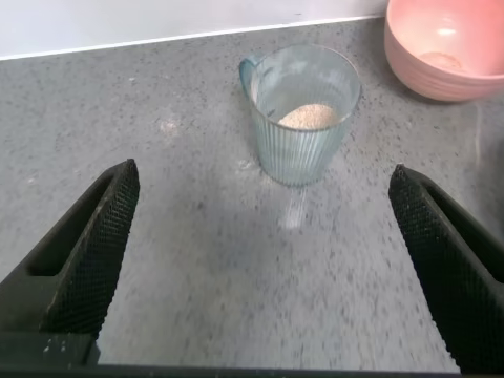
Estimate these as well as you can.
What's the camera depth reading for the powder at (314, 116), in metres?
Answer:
0.305
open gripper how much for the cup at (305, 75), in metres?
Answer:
0.081
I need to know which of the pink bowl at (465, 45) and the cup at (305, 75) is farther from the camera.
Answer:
pink bowl
